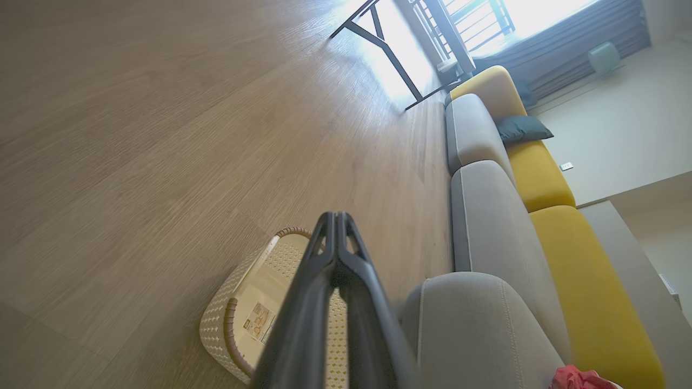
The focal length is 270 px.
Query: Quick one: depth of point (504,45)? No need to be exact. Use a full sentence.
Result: Along the camera's viewing axis, point (504,45) is 298 cm out.
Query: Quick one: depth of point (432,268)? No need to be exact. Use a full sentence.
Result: Along the camera's viewing axis, point (432,268) is 116 cm out.
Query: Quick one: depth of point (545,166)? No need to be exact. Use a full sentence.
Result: Along the camera's viewing axis, point (545,166) is 206 cm out.
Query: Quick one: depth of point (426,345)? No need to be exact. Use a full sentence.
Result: Along the camera's viewing axis, point (426,345) is 66 cm out.
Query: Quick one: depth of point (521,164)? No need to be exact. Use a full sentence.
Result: Along the camera's viewing axis, point (521,164) is 221 cm out.
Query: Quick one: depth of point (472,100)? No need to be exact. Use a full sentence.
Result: Along the camera's viewing axis, point (472,100) is 244 cm out.
